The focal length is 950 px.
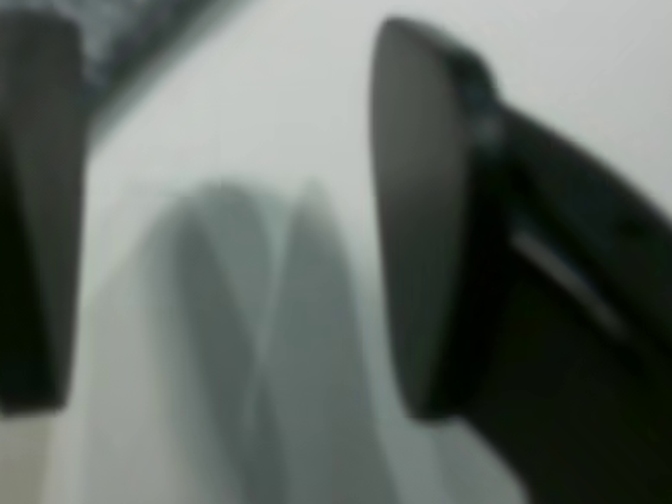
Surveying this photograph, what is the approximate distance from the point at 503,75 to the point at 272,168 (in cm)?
3.4

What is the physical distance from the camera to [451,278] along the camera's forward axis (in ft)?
0.289

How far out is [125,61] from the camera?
133mm

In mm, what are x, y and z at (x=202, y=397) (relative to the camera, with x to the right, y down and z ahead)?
(-18, 19, 129)

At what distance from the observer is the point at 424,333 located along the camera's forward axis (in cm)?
9.7

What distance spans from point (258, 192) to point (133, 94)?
0.074 ft

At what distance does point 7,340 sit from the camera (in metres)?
0.087

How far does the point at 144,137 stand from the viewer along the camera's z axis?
5.08 inches

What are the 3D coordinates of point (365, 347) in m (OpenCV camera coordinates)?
(0.003, 0.013, 0.131)

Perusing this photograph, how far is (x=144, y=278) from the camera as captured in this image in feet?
0.422

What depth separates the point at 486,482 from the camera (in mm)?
132

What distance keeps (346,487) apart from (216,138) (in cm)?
5.0

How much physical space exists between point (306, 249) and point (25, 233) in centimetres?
5.4

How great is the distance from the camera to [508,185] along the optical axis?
0.085m

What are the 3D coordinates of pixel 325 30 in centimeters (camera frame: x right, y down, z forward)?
(-0.2, -3.1, 13.1)

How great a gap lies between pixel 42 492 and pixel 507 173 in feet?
0.257

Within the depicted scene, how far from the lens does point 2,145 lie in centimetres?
7.8
